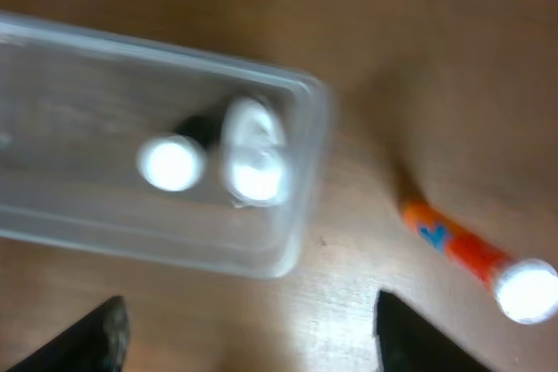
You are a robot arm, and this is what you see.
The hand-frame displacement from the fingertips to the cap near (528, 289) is 0.165 m right, 0.064 m down and 0.086 m forward.
